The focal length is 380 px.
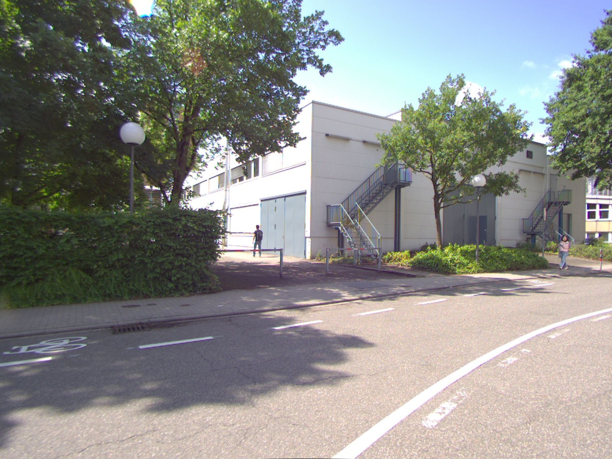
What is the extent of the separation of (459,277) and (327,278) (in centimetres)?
471

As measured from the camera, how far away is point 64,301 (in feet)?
25.3

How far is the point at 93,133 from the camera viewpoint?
1048 cm

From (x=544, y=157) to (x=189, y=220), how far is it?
104ft

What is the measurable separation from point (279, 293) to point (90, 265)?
4129 mm

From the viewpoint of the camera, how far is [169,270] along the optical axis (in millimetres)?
8825

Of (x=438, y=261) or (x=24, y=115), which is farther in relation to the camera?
(x=438, y=261)

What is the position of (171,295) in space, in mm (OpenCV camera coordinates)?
(-3068, 1454, 8602)

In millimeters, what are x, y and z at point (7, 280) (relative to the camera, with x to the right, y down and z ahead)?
(-5858, 969, 7413)

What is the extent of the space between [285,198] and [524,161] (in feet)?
66.7

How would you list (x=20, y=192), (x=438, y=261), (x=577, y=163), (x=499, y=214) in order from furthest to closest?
1. (x=499, y=214)
2. (x=577, y=163)
3. (x=438, y=261)
4. (x=20, y=192)

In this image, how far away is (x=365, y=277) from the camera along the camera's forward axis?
12.3 metres

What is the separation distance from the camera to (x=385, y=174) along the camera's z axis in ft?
72.3

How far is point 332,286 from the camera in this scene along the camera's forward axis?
33.3 feet

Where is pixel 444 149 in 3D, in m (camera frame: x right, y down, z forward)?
(5.47, -3.04, 14.84)

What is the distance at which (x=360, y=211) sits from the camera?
2110 centimetres

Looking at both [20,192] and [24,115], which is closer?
[24,115]

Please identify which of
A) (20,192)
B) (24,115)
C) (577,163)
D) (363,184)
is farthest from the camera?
(577,163)

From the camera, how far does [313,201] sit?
64.0 ft

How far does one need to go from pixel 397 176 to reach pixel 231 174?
1395 centimetres

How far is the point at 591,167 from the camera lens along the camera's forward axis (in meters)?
27.3

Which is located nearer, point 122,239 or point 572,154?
point 122,239

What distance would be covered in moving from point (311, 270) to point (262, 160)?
1300 centimetres
